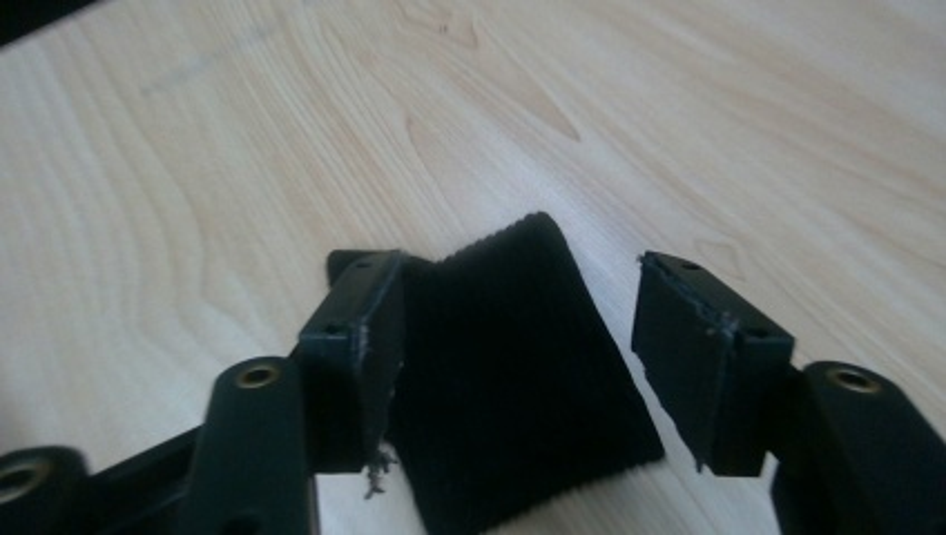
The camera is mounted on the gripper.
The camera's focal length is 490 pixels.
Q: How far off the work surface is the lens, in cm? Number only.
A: 16.6
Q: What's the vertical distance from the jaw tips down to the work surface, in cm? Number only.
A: 5.9
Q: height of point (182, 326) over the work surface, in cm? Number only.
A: 0.0
